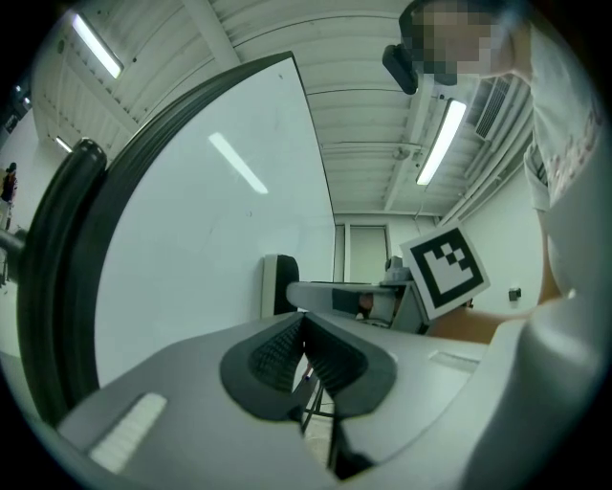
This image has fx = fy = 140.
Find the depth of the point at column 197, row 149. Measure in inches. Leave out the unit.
3.1
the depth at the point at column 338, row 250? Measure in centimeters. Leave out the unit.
243.2
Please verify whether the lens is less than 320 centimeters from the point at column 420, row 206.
yes
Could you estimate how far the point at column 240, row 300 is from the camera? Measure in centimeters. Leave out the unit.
12.9
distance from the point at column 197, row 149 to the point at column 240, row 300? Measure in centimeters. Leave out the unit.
13.4
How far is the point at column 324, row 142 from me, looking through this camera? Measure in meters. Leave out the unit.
1.496
